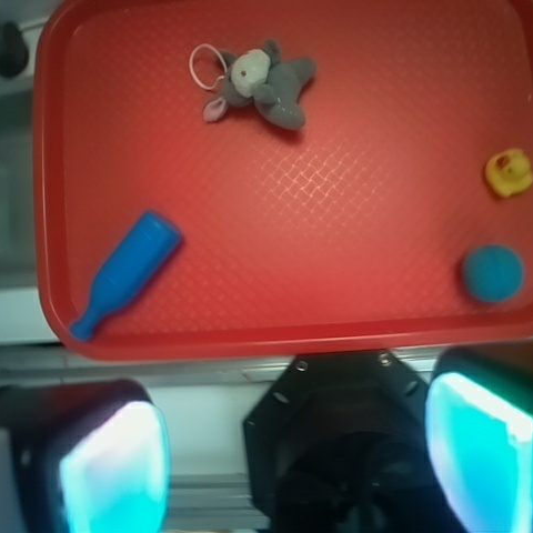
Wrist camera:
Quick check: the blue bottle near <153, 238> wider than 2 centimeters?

yes

